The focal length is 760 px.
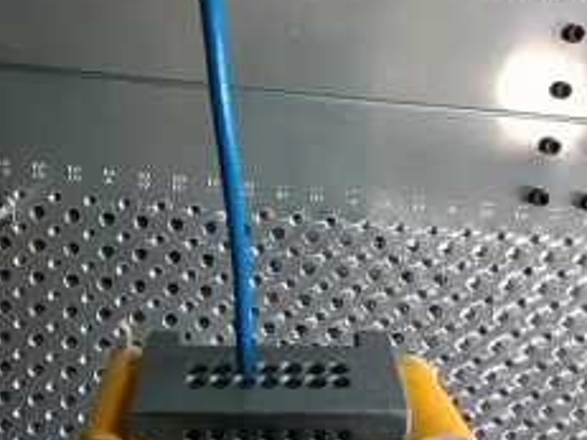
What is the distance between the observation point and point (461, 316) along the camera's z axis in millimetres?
468

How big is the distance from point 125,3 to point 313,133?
12.3 centimetres

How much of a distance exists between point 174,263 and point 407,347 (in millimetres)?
152

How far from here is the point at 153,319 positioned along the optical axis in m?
0.458

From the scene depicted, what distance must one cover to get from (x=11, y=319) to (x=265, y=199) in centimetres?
17.0

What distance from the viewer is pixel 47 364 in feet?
1.513

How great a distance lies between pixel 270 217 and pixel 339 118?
69 millimetres

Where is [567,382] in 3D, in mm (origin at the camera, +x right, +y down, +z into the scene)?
(171, 102, 483)

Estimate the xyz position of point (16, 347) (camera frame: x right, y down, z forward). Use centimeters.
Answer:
(-16.9, 7.7, 45.7)

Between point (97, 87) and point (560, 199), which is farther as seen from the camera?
point (560, 199)

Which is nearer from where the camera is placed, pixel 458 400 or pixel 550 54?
pixel 550 54

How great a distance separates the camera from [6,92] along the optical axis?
421mm

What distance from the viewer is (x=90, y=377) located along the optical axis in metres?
0.464

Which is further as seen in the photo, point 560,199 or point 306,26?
point 560,199

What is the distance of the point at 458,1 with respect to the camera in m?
0.423

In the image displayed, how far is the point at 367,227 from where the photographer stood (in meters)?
0.452

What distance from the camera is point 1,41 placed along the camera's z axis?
1.360 ft

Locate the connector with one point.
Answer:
(270, 390)
